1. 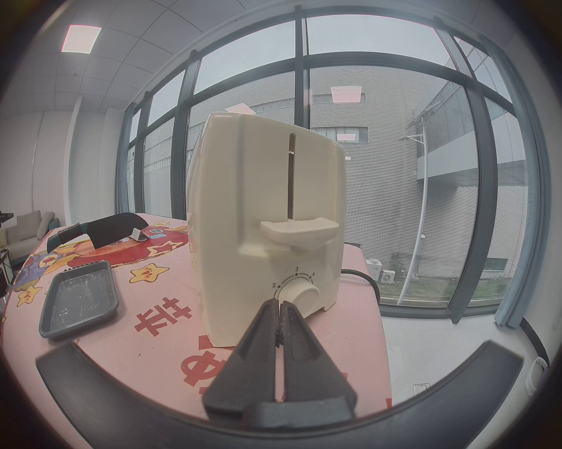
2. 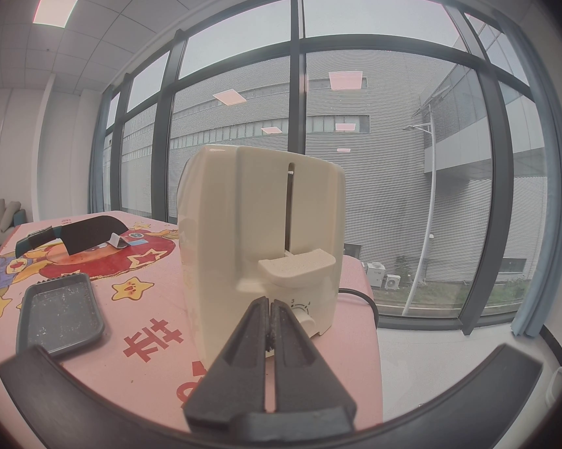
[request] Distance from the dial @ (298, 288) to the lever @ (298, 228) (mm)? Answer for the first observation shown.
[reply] 41
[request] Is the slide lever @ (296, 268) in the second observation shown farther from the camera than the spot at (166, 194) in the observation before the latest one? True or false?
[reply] False.
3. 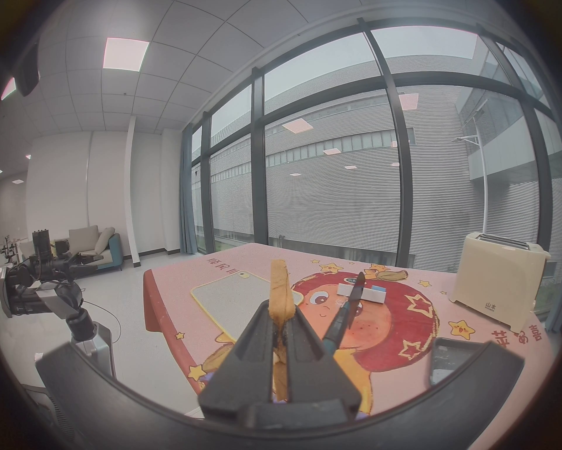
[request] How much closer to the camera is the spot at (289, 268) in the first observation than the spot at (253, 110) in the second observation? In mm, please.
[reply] 1030
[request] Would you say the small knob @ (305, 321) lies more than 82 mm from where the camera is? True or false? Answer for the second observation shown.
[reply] True.
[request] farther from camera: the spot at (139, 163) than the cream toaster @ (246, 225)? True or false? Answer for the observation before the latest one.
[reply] True.
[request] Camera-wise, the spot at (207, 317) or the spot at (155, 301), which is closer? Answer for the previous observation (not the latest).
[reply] spot at (207, 317)
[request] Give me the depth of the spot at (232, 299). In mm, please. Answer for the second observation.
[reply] 94
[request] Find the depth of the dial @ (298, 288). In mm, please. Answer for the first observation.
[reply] 95
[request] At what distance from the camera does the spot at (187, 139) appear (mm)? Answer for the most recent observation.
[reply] 2728
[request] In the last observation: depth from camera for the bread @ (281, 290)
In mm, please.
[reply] 86
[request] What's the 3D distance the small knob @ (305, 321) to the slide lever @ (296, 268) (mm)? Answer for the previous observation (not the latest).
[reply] 43
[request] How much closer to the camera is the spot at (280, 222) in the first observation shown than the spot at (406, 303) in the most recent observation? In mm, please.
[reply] 175
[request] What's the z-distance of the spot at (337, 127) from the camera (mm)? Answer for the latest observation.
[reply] 1201
